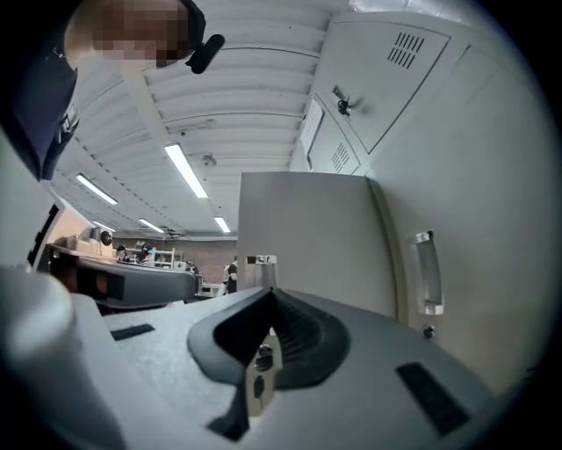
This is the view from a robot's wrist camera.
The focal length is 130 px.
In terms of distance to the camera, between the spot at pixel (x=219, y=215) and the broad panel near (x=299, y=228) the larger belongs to the spot at pixel (x=219, y=215).
